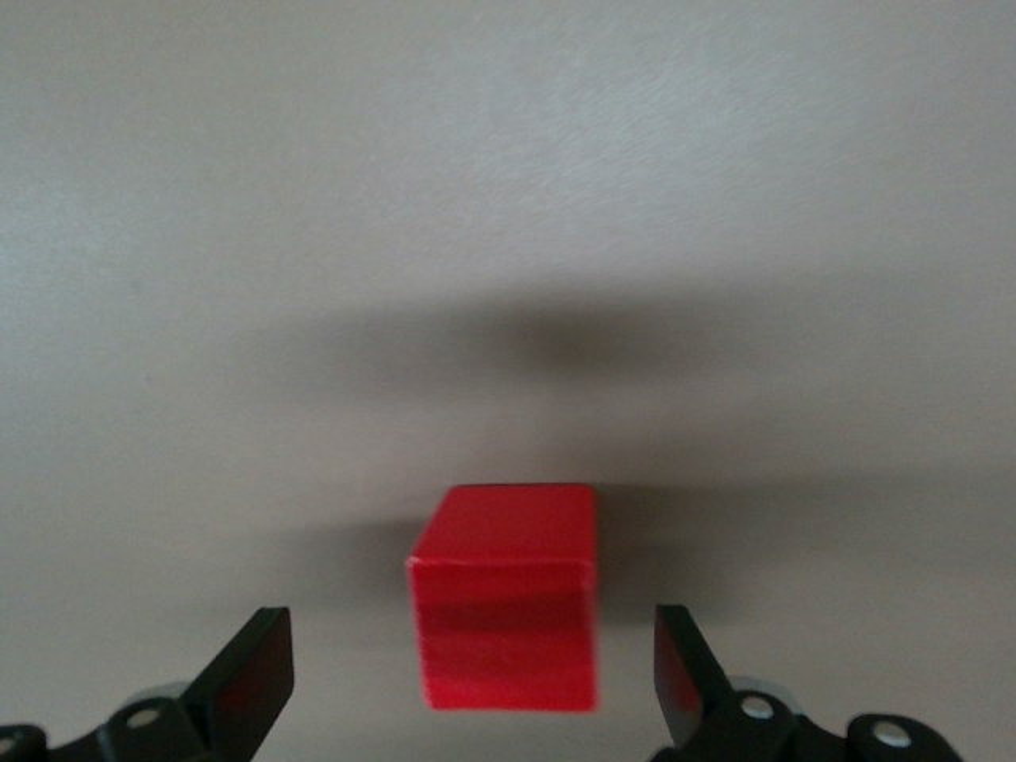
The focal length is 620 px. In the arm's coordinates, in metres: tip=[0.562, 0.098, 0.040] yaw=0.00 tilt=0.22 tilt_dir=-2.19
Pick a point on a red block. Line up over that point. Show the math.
Red block: pixel (502, 562)
Going straight down, the gripper lands at: (474, 620)
Offset right in the picture ≈ 0.008 m
Offset up in the picture ≈ 0.017 m
Picture right, in the arm's axes = (cos(yaw), sin(yaw)) = (cos(0.00), sin(0.00)) = (1.000, 0.000)
Picture up, in the arm's axes = (-sin(yaw), cos(yaw)) = (0.000, 1.000)
Move = offset right × picture right + offset up × picture up = 0.008 × (1.000, 0.000) + 0.017 × (0.000, 1.000) = (0.008, 0.017) m
Target = tip + move = (0.562, 0.098) + (0.008, 0.017) = (0.570, 0.115) m
Length of the move = √(0.008² + 0.017²) = 0.019 m
Lined up before the move (within 0.02 m)? 0.019 < 0.02, so yes
